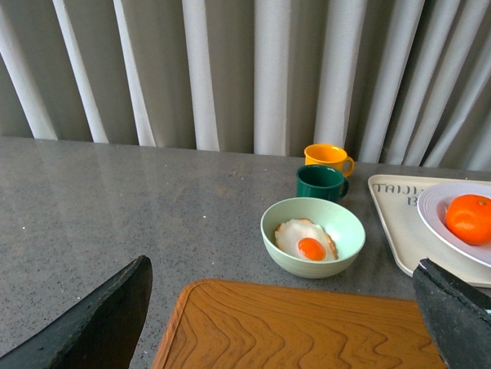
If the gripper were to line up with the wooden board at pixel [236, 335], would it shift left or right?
I'd say left.
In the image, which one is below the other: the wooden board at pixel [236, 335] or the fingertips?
In the image, the wooden board at pixel [236, 335] is below the fingertips.
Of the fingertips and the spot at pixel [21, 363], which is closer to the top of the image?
The fingertips are closer to the top edge than the spot at pixel [21, 363].
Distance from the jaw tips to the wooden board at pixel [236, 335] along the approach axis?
0.138 meters forward.
